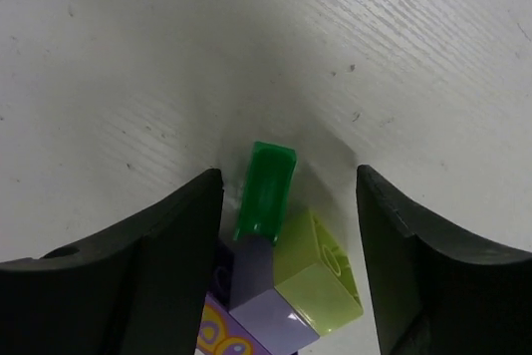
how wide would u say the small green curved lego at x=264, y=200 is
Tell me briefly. Close to 0.016 m.
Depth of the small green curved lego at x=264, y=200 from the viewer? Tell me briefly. About 0.146 m.
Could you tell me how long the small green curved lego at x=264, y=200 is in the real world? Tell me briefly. Around 0.034 m long.
